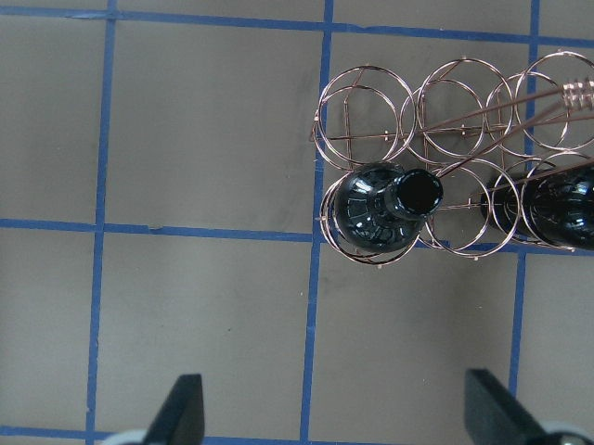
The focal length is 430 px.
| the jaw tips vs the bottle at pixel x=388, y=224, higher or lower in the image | lower |
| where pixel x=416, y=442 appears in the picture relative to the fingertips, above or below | below |
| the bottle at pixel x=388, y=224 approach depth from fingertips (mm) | 154 |
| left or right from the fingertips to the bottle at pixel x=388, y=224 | right |
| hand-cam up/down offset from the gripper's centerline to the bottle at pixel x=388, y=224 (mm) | up 43 |
